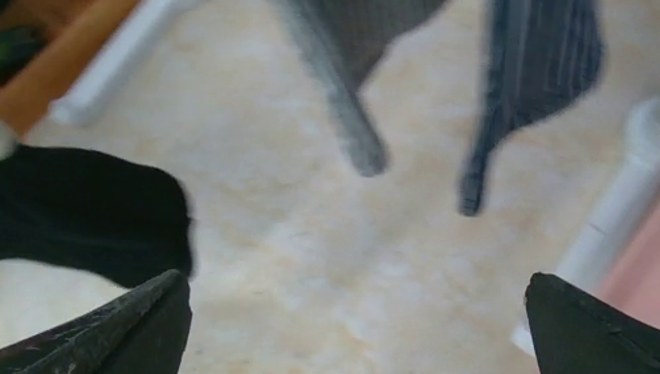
The depth of pixel [288, 309] is 45 cm.
Comparing pixel [587, 190] with pixel [280, 51], the object at greater depth is pixel [280, 51].
Between pixel [430, 101] and pixel [145, 350], the object deeper in the scene is pixel [430, 101].
Taking depth into account, pixel [145, 350] and pixel [529, 222] are 35 cm apart.
